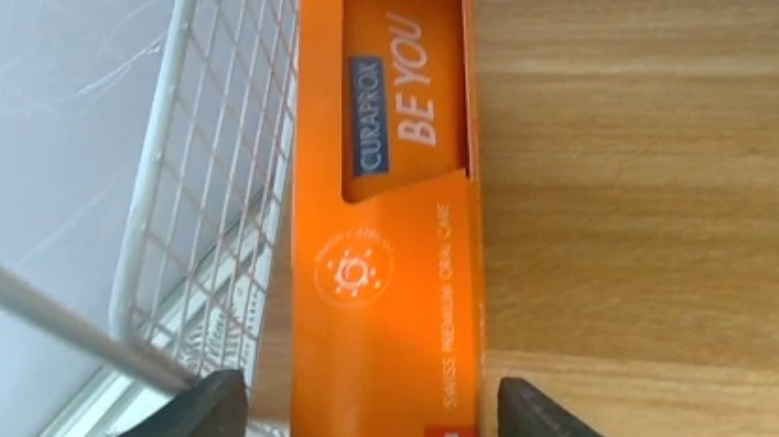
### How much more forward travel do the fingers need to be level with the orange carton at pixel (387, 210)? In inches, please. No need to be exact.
1 in

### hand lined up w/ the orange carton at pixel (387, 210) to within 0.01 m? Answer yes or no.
No

